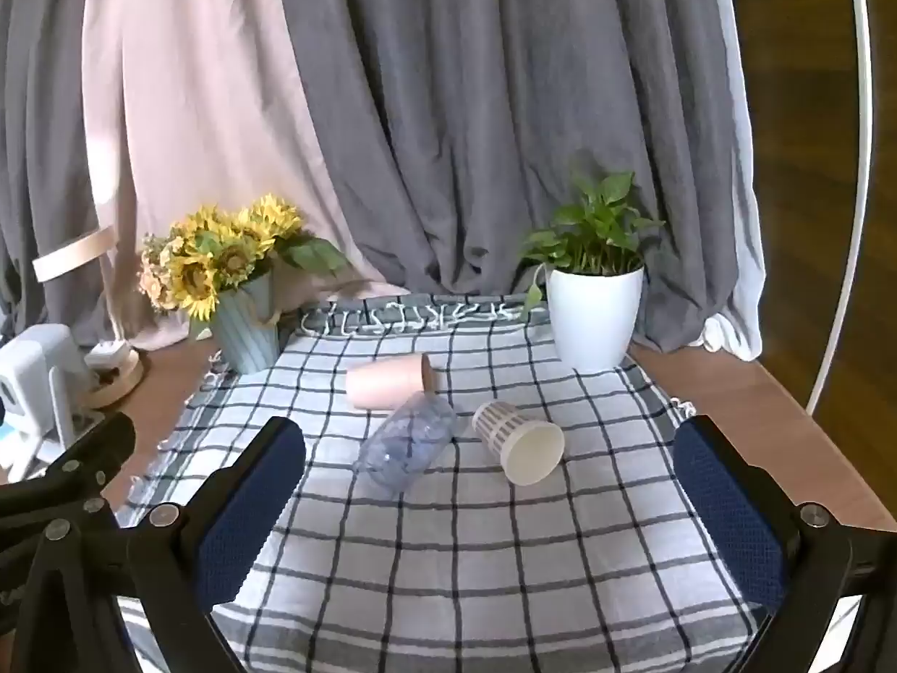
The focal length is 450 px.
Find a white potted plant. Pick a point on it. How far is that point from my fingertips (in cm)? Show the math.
Where the fingertips would meet: at (491, 413), depth ≈ 12.9 cm
White potted plant: at (588, 253), depth ≈ 59.7 cm
Forward = object depth − fingertip depth = 59.7 − 12.9 = 46.8 cm
Right of the fingertips ≈ 13.7 cm
Down from the fingertips ≈ -8.7 cm
Total distance = √(forward² + right² + down²) = √(46.8² + 13.7² + (-8.7)²) = 49.5 cm
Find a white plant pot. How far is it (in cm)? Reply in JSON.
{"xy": [592, 308], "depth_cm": 57.7}
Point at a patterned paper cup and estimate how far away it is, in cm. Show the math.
Pixel: (527, 446)
Edge pixels: (496, 454), (544, 420)
Apparent size = √((544 − 496)² + (454 − 420)²) = 59 px
True size ≈ 5.9 cm
Distance from the camera = focal length × true size / apparent size = 450 × 5.9 / 59 = 45.0 cm
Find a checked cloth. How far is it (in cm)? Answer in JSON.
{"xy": [472, 596], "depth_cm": 31.6}
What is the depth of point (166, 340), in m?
0.754
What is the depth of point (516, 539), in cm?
37.2
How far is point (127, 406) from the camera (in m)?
0.559
